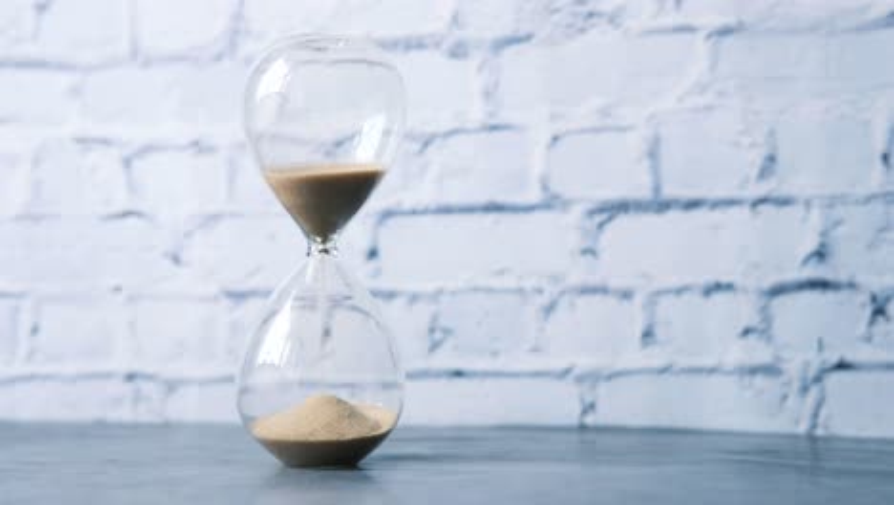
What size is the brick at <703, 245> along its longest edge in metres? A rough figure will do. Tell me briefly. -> My estimate is 0.2 m.
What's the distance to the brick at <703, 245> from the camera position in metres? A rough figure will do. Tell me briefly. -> Roughly 1.9 m.
